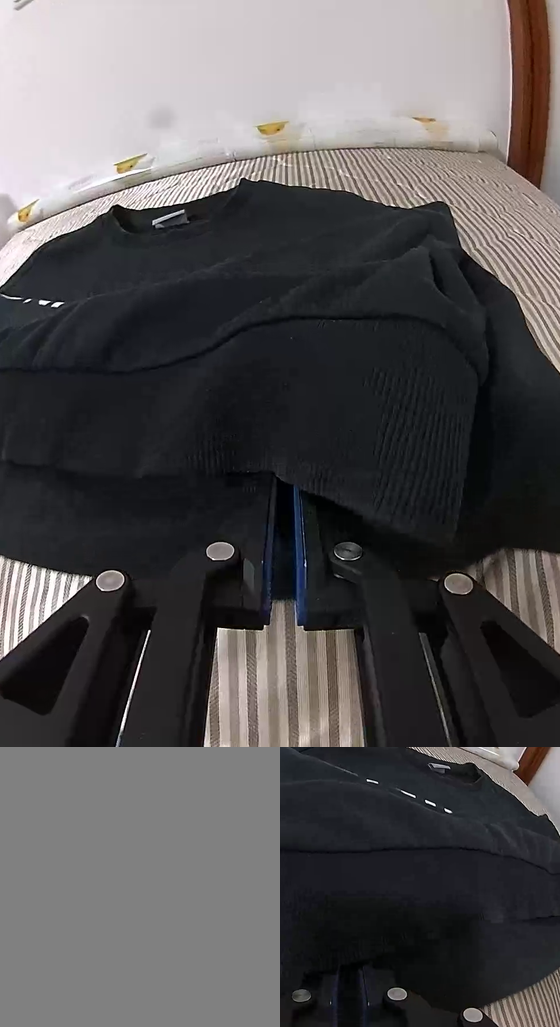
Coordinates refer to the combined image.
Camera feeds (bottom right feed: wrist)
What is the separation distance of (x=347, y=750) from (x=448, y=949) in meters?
0.256

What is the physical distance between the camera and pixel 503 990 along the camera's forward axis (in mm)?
176

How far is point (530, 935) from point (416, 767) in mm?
259

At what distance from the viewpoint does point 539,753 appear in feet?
2.342

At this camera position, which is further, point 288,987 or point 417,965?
point 417,965

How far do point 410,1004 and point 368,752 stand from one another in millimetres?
301

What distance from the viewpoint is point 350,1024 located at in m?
0.108

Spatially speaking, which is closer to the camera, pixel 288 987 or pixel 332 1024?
pixel 332 1024

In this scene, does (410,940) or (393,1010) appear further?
(410,940)

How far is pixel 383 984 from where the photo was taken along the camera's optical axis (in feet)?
0.279

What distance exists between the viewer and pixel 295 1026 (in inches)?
2.31

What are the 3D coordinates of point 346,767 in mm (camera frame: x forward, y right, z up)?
(246, -75, 135)

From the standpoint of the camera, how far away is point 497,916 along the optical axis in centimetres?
20.4

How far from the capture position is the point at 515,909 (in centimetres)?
22.1

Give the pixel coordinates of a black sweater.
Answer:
(370, 846)

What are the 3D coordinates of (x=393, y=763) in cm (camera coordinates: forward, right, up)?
(29.9, -2.7, 16.4)

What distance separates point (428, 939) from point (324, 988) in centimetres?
9.1

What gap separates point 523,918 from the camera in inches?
8.88
